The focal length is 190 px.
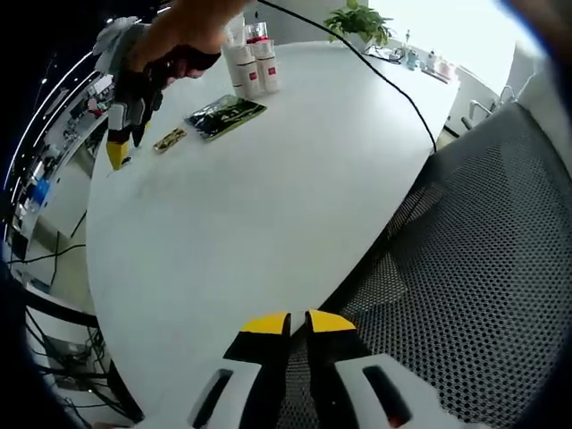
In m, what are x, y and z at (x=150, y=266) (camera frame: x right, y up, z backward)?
(-0.151, -0.043, -0.152)

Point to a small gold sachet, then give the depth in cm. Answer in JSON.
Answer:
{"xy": [169, 139], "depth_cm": 26.4}

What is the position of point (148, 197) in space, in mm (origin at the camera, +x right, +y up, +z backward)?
(-200, 40, -199)

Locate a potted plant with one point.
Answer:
(356, 19)

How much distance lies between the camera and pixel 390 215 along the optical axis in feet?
0.542

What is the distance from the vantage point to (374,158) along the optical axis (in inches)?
7.98

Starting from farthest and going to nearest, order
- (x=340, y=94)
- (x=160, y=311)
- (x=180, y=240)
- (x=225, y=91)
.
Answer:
(x=225, y=91)
(x=340, y=94)
(x=180, y=240)
(x=160, y=311)

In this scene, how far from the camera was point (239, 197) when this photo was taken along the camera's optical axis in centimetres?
18.5

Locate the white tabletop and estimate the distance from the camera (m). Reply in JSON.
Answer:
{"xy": [268, 197], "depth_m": 0.182}

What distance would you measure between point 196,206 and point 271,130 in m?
0.145

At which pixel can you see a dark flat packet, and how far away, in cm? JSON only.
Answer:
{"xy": [223, 114], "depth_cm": 27.1}

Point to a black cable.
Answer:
(403,93)

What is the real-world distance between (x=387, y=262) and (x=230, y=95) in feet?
1.402

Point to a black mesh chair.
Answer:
(465,277)

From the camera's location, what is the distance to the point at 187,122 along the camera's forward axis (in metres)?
0.287

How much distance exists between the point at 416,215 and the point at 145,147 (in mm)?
477

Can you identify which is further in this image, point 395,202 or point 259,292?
point 395,202

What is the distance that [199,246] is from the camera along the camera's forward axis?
0.161m

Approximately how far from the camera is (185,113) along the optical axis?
316 millimetres

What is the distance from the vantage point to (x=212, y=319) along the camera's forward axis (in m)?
0.129

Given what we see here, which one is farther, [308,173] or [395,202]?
[308,173]

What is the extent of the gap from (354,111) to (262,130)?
6.15 inches

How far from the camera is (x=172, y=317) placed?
128mm
